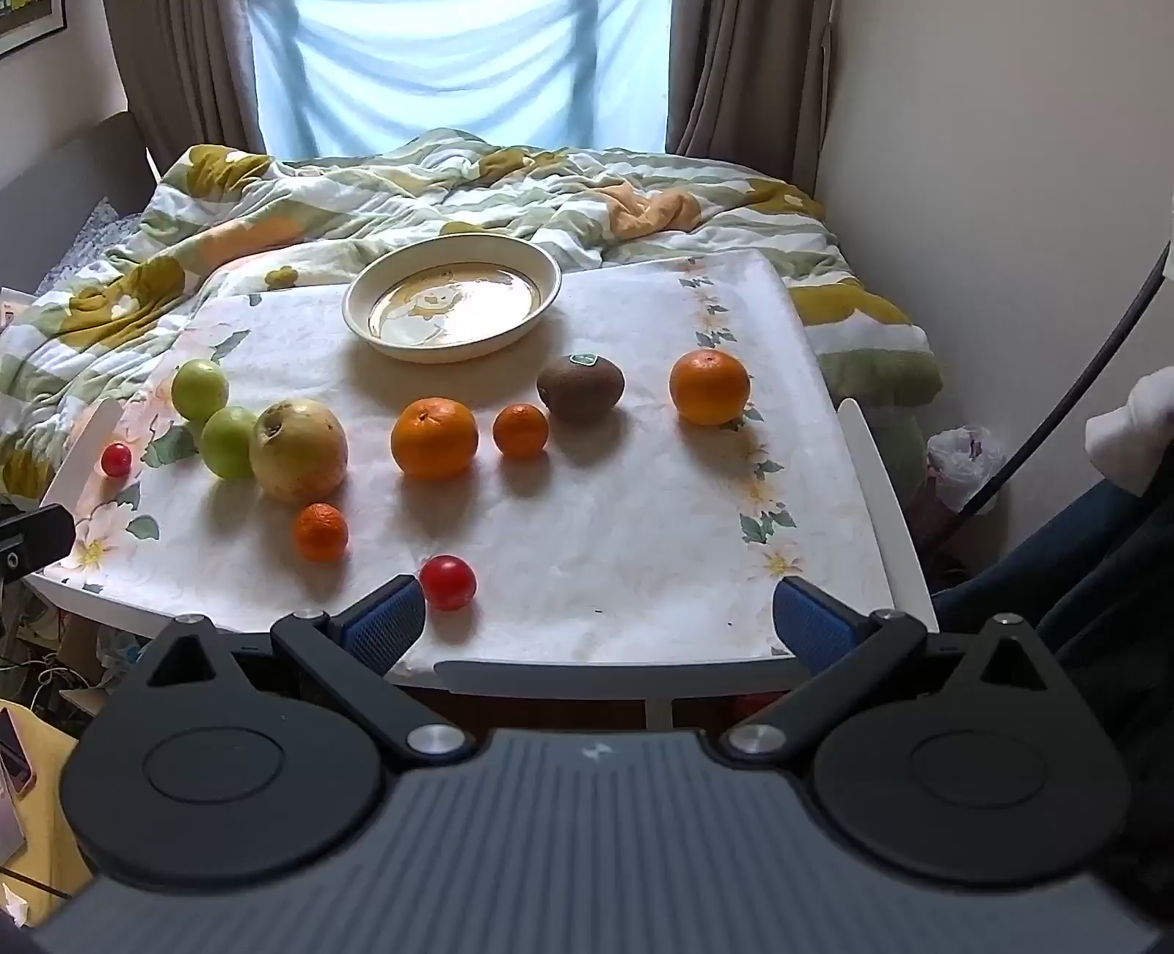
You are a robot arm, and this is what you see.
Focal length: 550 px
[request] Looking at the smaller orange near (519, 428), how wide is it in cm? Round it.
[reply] 4
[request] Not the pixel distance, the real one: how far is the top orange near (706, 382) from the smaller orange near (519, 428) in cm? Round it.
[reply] 13
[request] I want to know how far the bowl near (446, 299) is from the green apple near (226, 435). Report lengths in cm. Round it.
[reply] 24
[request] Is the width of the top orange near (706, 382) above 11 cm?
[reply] Nope
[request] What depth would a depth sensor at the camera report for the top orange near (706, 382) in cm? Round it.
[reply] 37
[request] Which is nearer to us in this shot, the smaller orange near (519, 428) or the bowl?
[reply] smaller orange
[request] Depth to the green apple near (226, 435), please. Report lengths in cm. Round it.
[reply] 32
